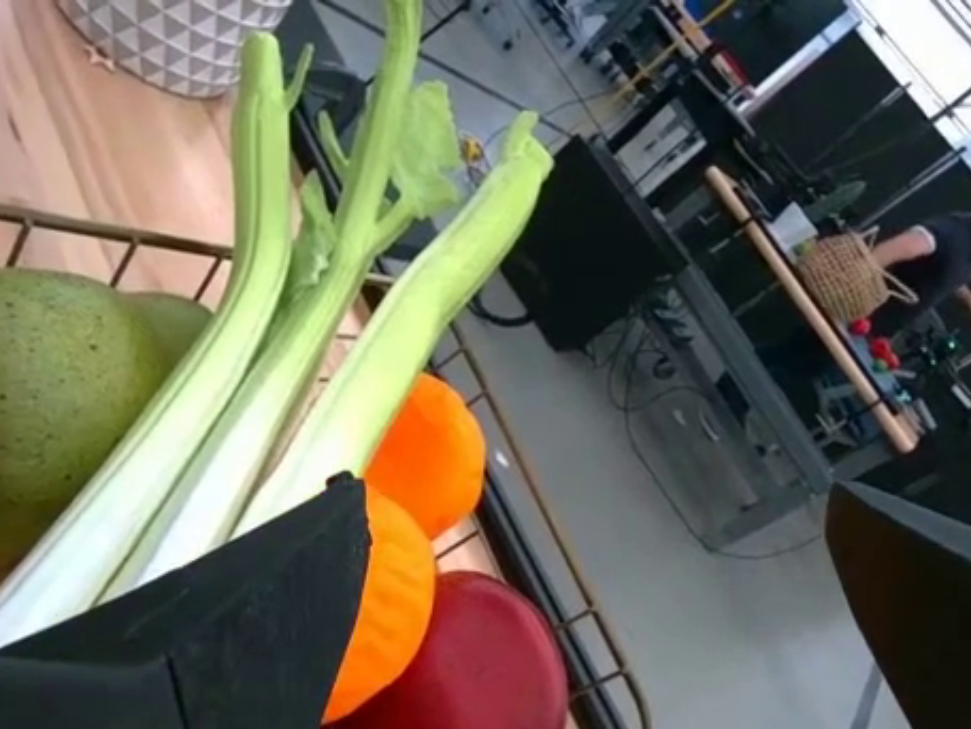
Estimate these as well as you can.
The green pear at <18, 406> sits 137 millimeters from the gripper's fingertips.
